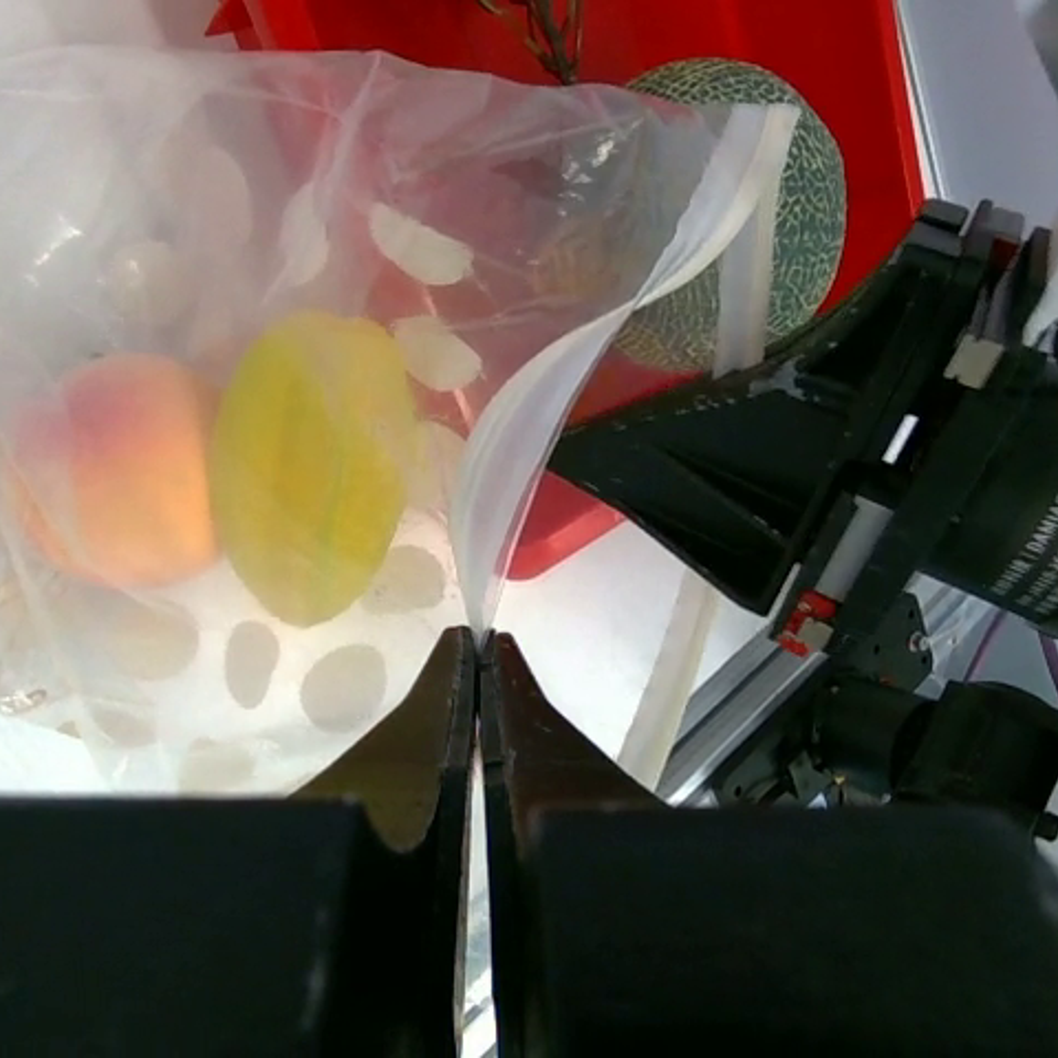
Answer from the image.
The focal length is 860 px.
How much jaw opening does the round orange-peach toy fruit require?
2.6 inches

